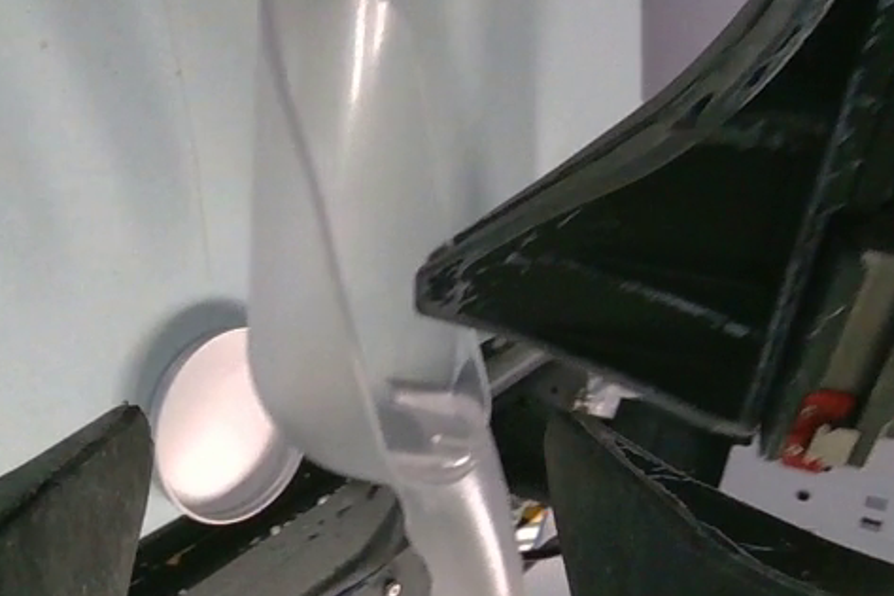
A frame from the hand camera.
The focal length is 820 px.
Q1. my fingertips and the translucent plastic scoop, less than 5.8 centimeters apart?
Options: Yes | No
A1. Yes

